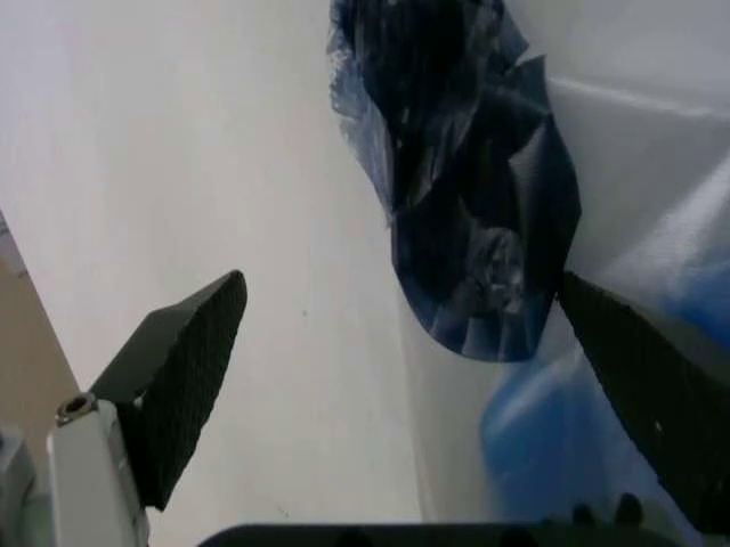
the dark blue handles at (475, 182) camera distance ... 0.106 meters
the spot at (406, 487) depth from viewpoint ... 0.204 meters
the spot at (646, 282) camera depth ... 0.101 meters
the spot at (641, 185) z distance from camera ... 0.101 meters
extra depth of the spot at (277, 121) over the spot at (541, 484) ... 0.068 meters
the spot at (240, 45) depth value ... 0.196 meters
